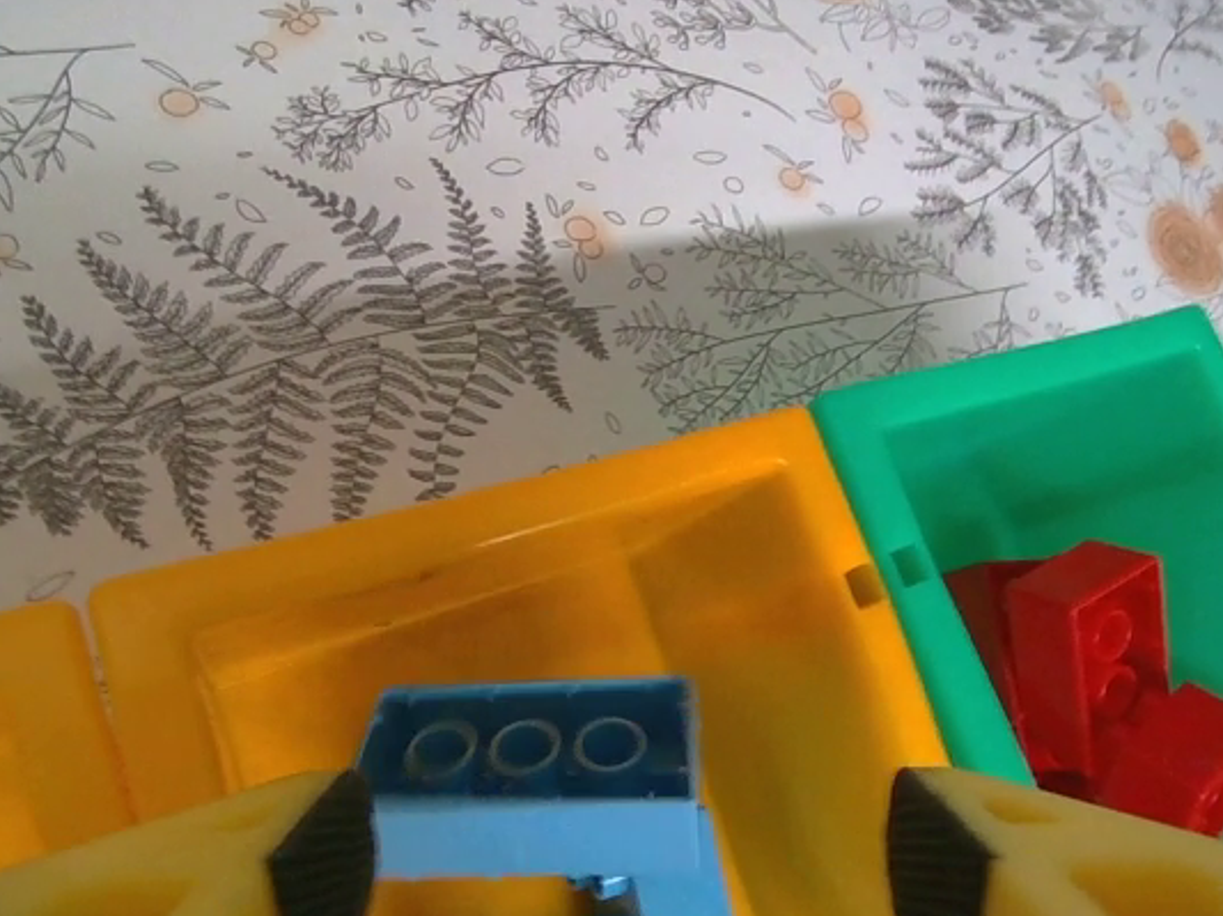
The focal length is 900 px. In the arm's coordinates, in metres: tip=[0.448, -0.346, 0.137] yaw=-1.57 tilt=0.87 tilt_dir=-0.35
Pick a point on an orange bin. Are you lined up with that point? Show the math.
Orange bin: at (489, 533)
Spot straight below the gripper: (480, 811)
Gap right in the picture ≈ -0.008 m
Gap up in the picture ≈ 0.040 m
Picture right, in the arm's axes = (cos(yaw), sin(yaw)) = (cos(-1.57), sin(-1.57)) = (0.001, -1.000)
Picture up, in the arm's axes = (-sin(yaw), cos(yaw)) = (1.000, 0.001)
Move = gap right * picture right + gap up * picture up = -0.008 * (0.001, -1.000) + 0.040 * (1.000, 0.001) = (0.040, 0.008) m
New position = tip + move = (0.448, -0.346) + (0.040, 0.008) = (0.488, -0.338) m
Length of the move = sqrt(0.040^2 + 0.008^2) = 0.041 m
Lined up (within 0.02 m)? 0.041 >= 0.02, so no
